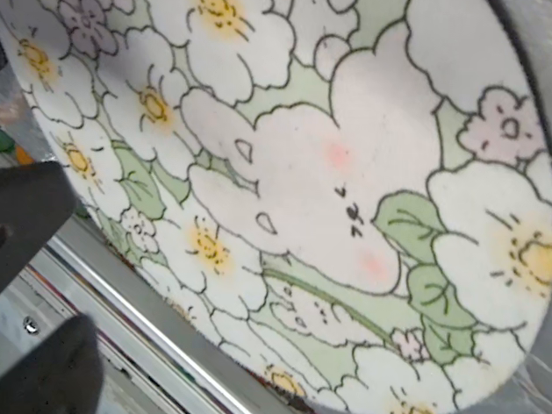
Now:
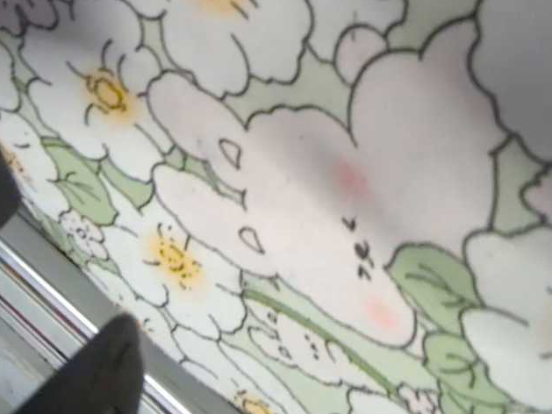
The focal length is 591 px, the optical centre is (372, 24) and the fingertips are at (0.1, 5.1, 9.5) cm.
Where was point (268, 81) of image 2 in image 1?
[267, 87]
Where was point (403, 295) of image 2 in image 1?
[388, 241]
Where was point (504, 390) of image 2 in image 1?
[469, 311]
